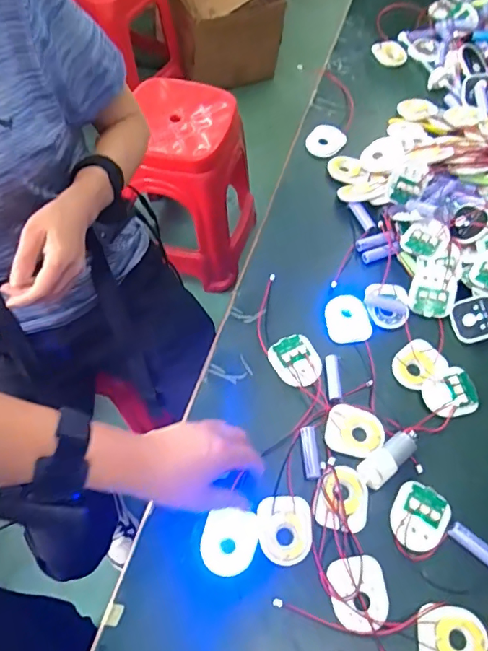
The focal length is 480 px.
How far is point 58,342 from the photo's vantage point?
0.71m

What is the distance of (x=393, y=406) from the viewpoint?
1.680ft

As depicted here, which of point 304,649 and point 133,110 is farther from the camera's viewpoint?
point 133,110

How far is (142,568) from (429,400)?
1.081ft

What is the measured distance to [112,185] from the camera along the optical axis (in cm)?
61.3

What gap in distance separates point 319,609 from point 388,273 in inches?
14.76

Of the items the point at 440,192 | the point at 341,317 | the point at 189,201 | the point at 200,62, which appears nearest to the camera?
the point at 341,317

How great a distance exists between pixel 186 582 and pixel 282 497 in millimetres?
113

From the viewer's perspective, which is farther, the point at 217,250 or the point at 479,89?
the point at 217,250

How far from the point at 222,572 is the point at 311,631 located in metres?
0.09

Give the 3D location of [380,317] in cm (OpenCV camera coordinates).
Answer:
(15.9, -0.9, 56.2)

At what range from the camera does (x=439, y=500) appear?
1.516ft

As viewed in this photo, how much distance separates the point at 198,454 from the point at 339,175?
0.46 meters

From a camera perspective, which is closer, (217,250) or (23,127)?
(23,127)

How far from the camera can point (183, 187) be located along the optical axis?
1.20 metres

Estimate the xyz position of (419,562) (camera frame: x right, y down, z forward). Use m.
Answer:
(0.161, 0.218, 0.441)

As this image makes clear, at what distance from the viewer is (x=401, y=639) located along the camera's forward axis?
0.41 metres

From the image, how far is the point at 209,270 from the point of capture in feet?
4.74

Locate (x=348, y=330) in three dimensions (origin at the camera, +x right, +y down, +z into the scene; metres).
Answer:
(0.120, 0.005, 0.553)

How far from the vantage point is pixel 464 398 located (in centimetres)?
50.6

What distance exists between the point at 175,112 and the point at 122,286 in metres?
0.67

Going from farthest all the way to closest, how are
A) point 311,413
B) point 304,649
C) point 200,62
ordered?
point 200,62 → point 311,413 → point 304,649

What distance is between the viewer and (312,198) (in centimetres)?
66.0
